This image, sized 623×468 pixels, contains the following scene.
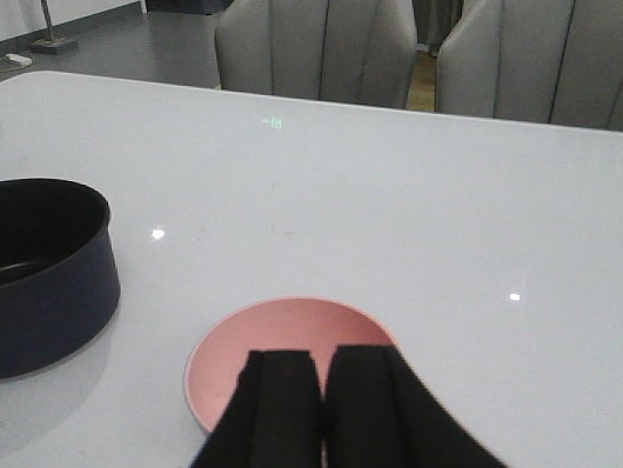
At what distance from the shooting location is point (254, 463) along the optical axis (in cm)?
8.1

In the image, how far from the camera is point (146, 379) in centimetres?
42.7

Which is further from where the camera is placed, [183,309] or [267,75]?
[267,75]

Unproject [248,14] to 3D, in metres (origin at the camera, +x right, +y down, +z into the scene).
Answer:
(-0.147, -0.513, 1.360)

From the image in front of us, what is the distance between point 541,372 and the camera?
0.431 m

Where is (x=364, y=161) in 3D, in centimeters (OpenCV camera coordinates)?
(6.9, -9.3, 74.4)

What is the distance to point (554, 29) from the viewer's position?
1.196 metres

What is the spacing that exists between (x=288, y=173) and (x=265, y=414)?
63.4cm

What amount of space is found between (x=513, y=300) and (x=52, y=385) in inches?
14.75

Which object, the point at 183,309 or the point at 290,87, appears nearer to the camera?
the point at 183,309

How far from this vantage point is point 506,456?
370 millimetres

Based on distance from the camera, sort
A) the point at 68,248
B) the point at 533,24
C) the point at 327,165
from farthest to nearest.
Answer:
the point at 533,24 → the point at 327,165 → the point at 68,248

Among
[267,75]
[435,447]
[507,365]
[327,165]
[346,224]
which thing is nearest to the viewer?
[435,447]

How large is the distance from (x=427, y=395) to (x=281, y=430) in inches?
1.00

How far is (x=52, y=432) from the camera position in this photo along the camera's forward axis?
38.9 cm

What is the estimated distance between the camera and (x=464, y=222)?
612 millimetres

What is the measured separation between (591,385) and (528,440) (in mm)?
77

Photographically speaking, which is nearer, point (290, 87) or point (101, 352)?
point (101, 352)

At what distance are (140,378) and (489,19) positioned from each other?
105.5 cm

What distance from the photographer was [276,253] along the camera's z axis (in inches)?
22.34

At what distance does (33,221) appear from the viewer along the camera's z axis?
0.530 metres

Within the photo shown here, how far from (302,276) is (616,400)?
265 millimetres

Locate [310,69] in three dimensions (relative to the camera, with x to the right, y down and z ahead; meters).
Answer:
(-0.001, -0.404, 1.426)
